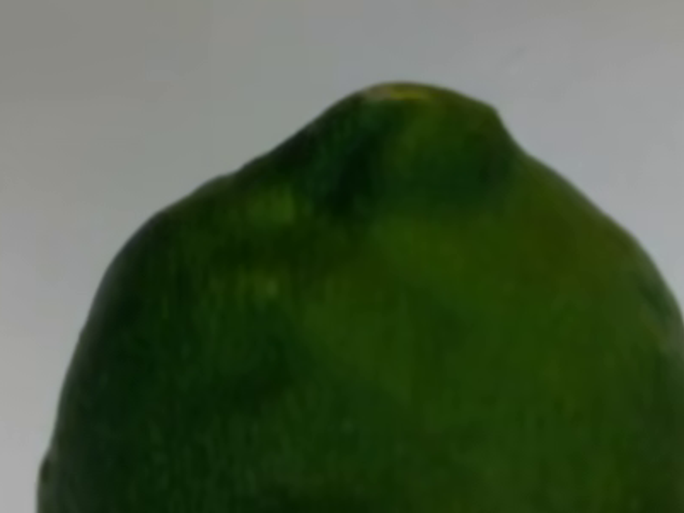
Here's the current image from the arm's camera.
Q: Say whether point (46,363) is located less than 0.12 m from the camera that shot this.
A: no
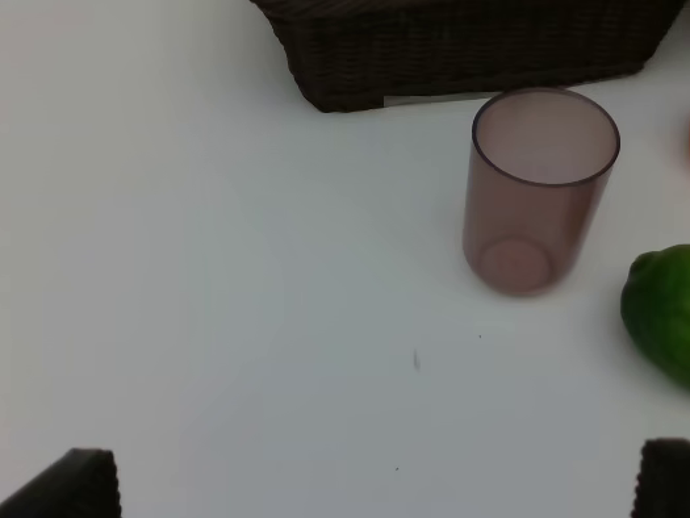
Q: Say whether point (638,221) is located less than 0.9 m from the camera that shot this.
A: yes
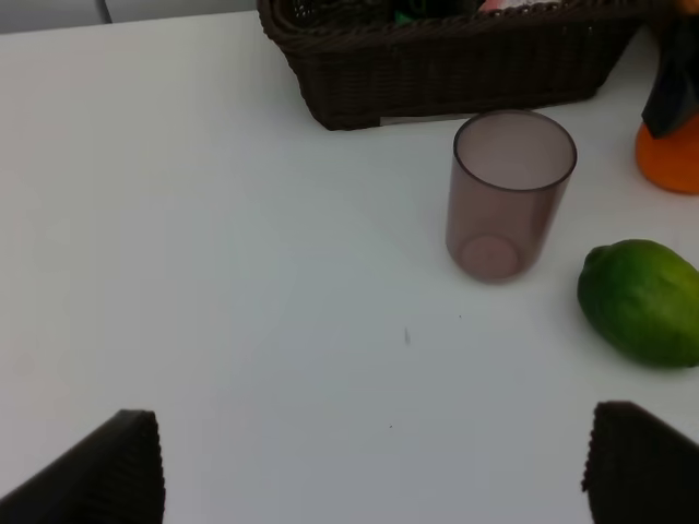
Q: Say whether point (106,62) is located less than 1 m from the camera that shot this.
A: yes
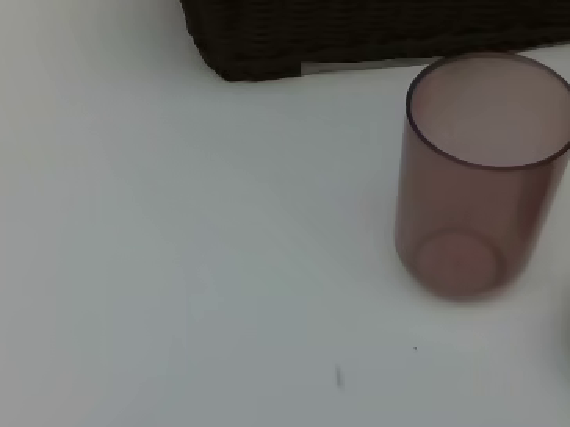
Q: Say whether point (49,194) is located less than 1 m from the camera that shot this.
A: yes
